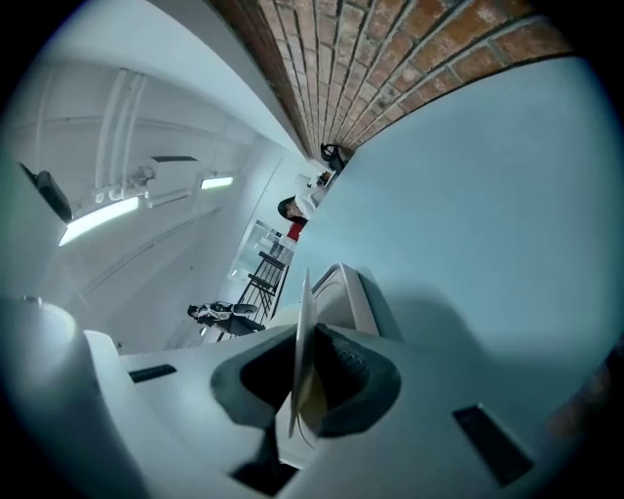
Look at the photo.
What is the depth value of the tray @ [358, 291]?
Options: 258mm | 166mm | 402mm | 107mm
166mm

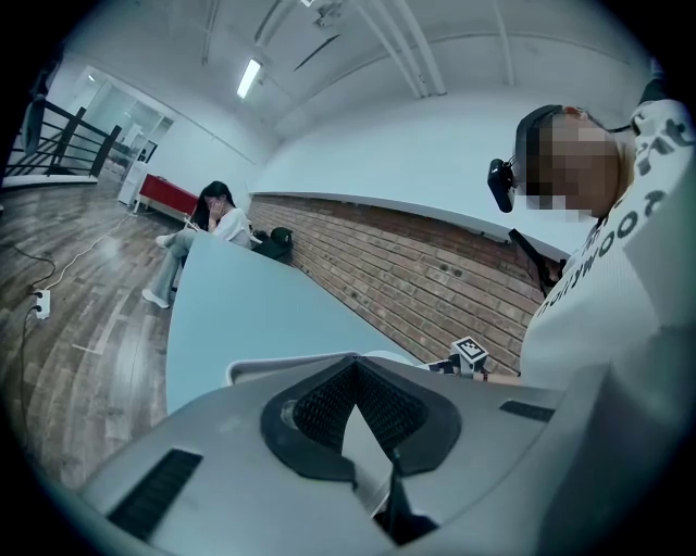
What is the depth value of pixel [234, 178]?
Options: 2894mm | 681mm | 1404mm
2894mm

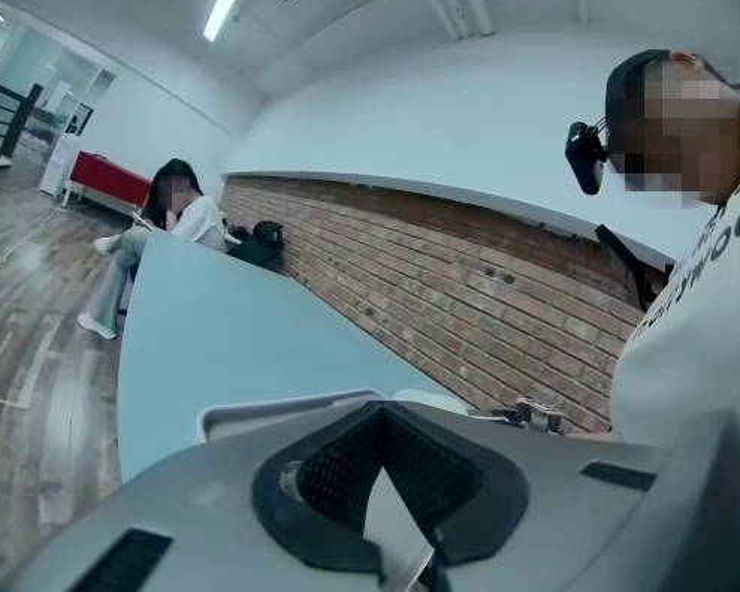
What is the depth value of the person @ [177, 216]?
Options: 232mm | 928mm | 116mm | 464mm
928mm

